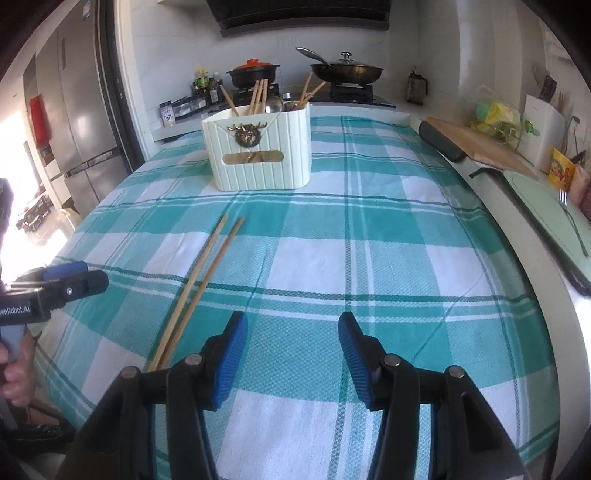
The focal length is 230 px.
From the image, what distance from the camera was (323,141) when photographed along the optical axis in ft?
1.658

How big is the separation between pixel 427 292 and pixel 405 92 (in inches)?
50.82

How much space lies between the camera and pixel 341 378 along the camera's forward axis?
153 millimetres

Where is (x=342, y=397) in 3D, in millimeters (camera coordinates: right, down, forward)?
(38, 105, 142)

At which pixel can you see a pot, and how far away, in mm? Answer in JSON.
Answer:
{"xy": [253, 72], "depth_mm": 739}

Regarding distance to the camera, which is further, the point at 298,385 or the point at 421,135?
the point at 421,135

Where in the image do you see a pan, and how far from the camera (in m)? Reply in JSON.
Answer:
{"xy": [345, 72], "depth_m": 0.656}

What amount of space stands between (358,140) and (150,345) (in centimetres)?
59.3

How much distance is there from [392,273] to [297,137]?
219 millimetres

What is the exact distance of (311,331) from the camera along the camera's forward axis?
0.606ft

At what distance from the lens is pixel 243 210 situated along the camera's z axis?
31.5 cm

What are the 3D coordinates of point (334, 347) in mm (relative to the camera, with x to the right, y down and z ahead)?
(34, 75, 173)

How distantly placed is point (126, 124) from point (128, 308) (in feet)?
2.980

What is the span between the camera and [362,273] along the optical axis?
0.222m

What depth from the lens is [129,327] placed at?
189mm

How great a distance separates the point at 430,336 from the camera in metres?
0.165

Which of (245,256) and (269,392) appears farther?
(245,256)

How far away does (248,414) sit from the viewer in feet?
0.444

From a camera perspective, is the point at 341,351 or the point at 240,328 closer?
the point at 240,328
